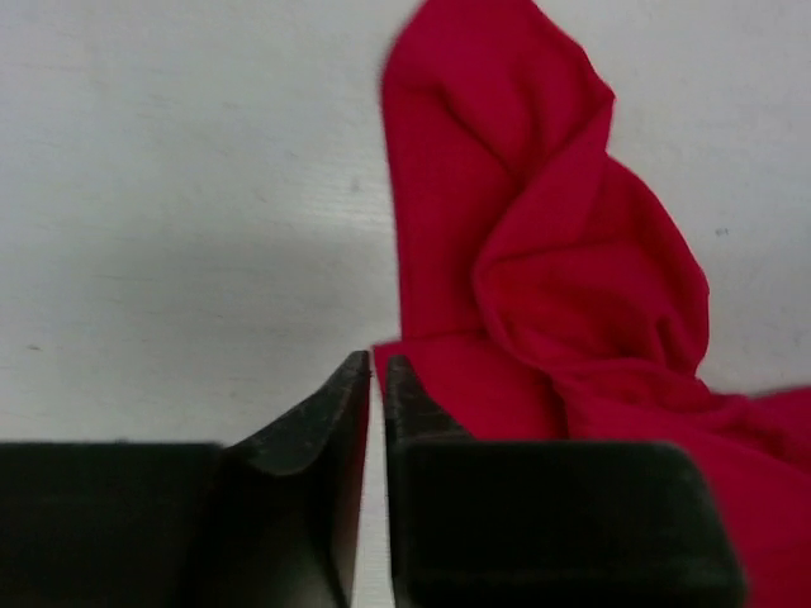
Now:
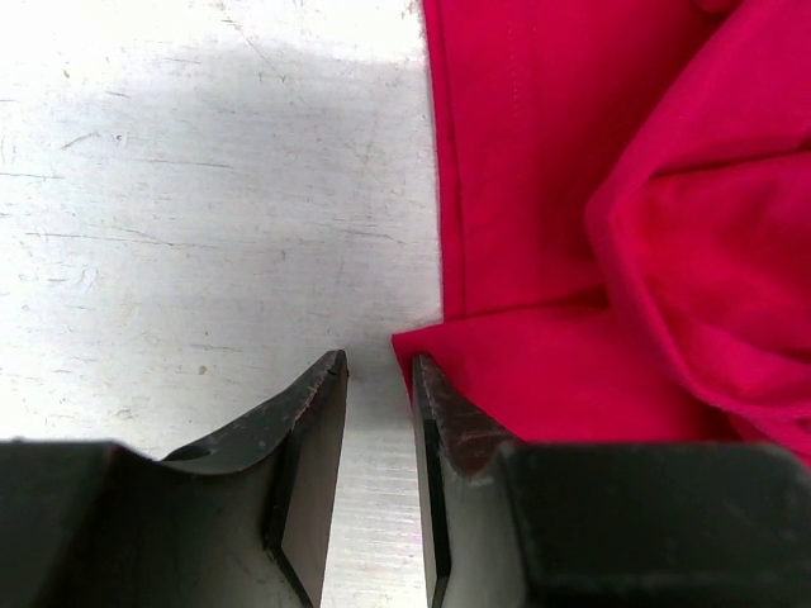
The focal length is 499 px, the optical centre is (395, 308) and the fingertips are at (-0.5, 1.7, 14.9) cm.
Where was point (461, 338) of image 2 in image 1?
[414, 351]
